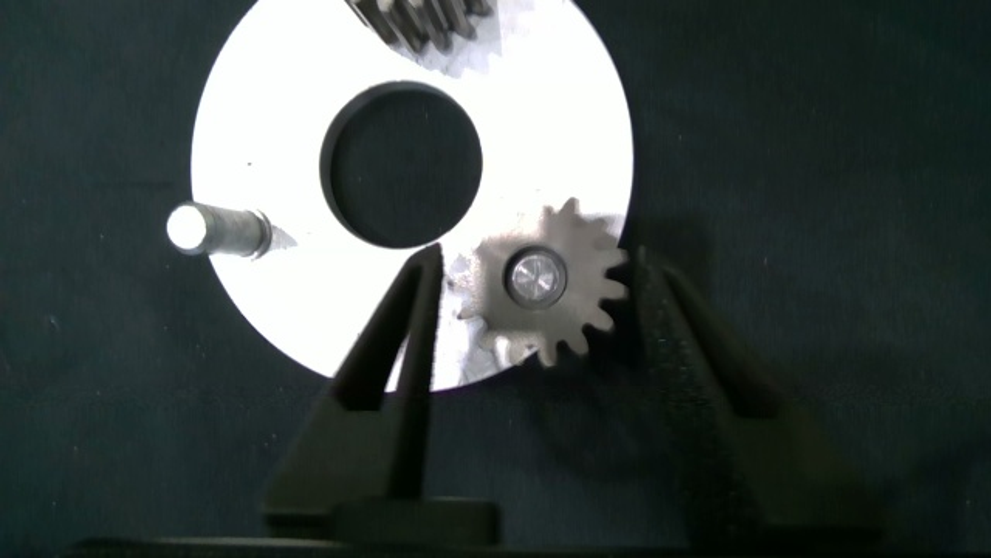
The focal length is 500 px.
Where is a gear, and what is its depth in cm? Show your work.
Pixel: (542, 265)
Edge pixels: (487, 323), (621, 250)
Size in the image = sqrt((621 - 487)^2 + (323 - 250)^2) = 153 px
Real size ≈ 3.7 cm
Distance = focal length * real size / size in the image = 500 * 3.7 / 153 = 12.1 cm
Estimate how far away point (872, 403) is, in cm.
14.6
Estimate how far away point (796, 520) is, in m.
0.065
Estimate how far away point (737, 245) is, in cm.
14.8
